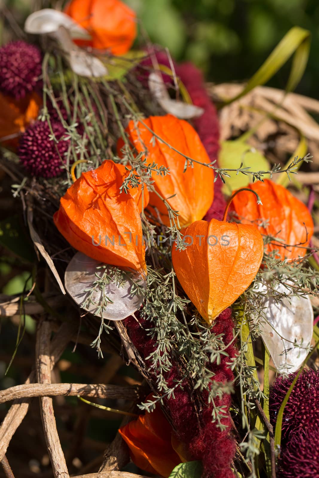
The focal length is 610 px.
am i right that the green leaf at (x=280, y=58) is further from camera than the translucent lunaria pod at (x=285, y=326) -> yep
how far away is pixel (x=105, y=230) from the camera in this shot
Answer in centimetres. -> The depth is 26.9 centimetres.
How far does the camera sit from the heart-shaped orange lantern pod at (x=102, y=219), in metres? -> Roughly 0.269 metres from the viewpoint.
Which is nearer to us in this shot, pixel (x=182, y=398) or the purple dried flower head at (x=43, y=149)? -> The nearer one is pixel (x=182, y=398).
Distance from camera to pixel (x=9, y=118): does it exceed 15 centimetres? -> yep
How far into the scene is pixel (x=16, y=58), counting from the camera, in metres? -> It's 0.338 metres away.
